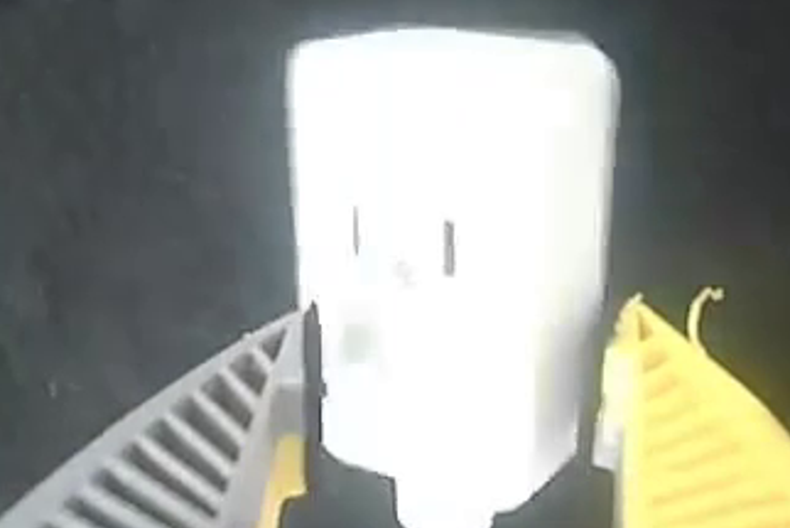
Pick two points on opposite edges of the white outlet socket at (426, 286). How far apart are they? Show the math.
Actual size ≈ 3.5 cm
Edges: (298, 286), (602, 286)
Size in the image = 602 - 298 = 304 px
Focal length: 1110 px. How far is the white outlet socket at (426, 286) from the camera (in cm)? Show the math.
Depth = focal length × actual size / size in the image = 1110 × 3.5 / 304 = 12.8 cm
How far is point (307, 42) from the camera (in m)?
0.136
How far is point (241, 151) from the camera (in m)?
0.139
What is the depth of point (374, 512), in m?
0.151
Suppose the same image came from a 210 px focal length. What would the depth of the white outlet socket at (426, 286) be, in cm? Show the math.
Depth = focal length × actual size / size in the image = 210 × 3.5 / 304 = 2.4 cm
